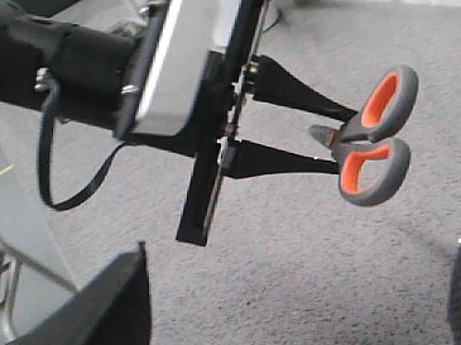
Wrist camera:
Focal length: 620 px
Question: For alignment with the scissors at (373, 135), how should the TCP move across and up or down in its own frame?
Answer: Right 0.041 meters / down 0.055 meters

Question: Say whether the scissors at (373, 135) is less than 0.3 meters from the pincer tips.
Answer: Yes

